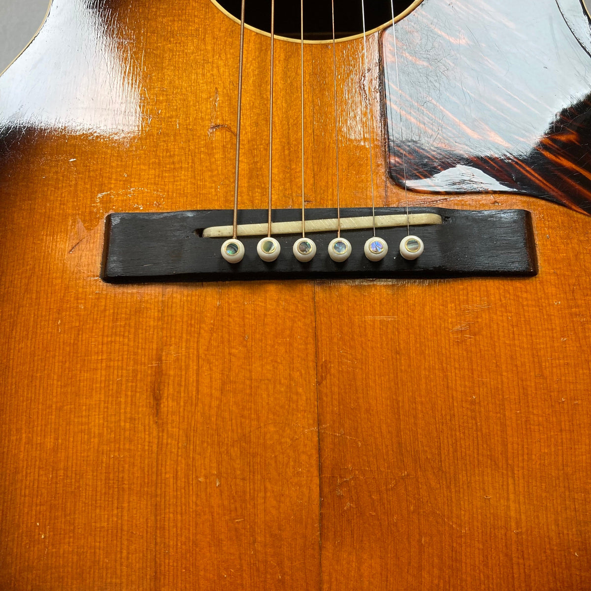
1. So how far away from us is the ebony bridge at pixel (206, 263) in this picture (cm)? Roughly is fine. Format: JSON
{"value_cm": 26}
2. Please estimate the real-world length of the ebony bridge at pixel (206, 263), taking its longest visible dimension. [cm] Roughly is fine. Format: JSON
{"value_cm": 16}
